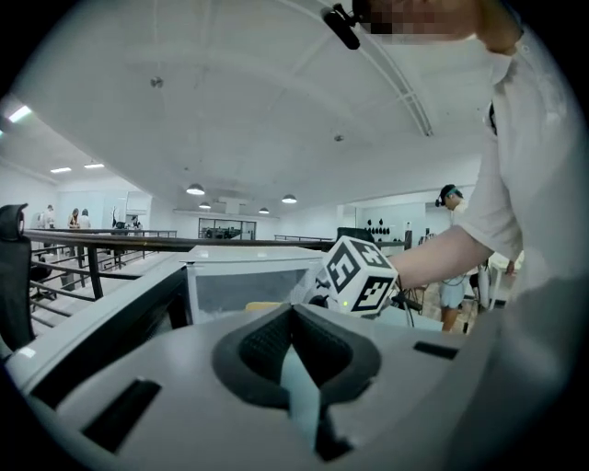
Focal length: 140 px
the spot at x=393, y=126 depth (from camera): 2.3 metres
depth of the spot at x=207, y=118: 2.2 metres
the spot at x=169, y=249 depth: 0.6 metres
the spot at x=190, y=146 depth from viewpoint: 3.0 metres
the spot at x=312, y=154 depth estimate: 3.9 metres
camera-to-spot at x=265, y=161 distance: 4.3 metres
Euclidean the spot at x=393, y=126–the spot at x=207, y=118: 4.2 metres
point-to-point distance the spot at x=265, y=161–the spot at x=169, y=249: 4.5 metres
